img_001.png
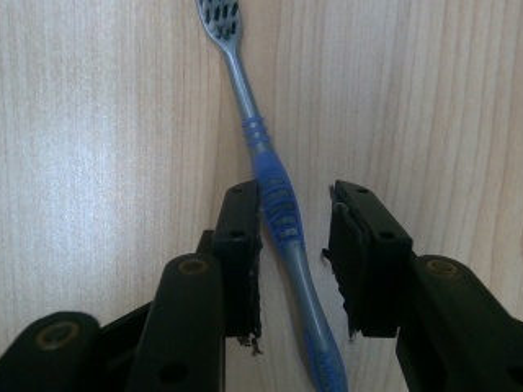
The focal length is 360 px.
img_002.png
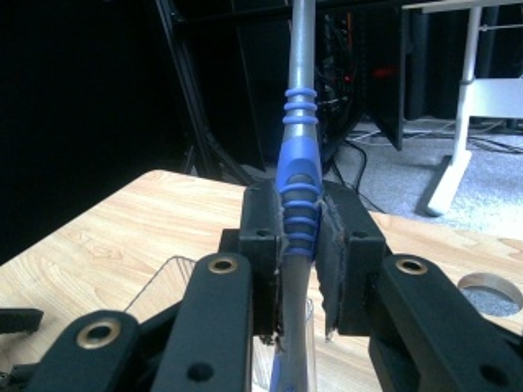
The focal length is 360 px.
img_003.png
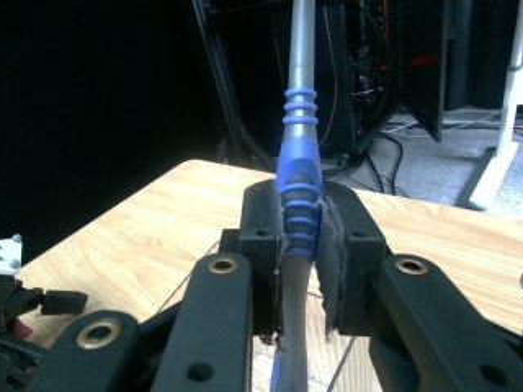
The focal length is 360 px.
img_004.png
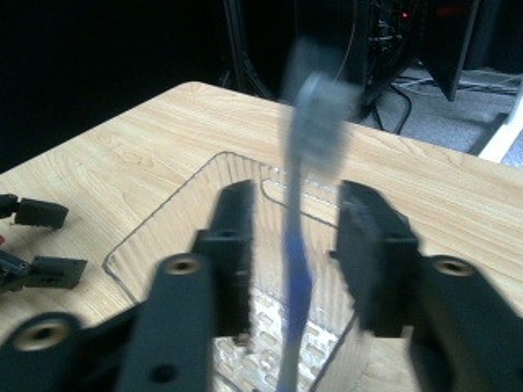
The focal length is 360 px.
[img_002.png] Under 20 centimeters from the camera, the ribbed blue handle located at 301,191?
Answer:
Yes
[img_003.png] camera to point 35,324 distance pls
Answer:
Estimated at 38.1 centimeters.
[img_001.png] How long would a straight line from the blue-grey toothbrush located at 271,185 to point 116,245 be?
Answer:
It's about 6.0 centimeters.
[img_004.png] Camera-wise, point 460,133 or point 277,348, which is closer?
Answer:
Going with point 277,348.
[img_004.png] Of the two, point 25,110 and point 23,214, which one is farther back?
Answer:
Point 25,110 is more distant.
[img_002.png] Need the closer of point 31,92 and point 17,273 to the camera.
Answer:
Point 17,273 is closer.
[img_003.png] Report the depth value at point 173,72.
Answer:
It's roughly 135.2 centimeters from the lens.
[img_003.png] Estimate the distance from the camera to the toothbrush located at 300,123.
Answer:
That's 10.4 centimeters.
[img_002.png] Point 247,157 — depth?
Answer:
166.4 centimeters or so.
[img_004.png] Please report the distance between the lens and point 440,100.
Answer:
I'd say 168.9 centimeters.
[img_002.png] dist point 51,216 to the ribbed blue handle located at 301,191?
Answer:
Approximately 122.1 centimeters.
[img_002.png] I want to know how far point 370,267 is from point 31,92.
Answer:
Approximately 119.2 centimeters.
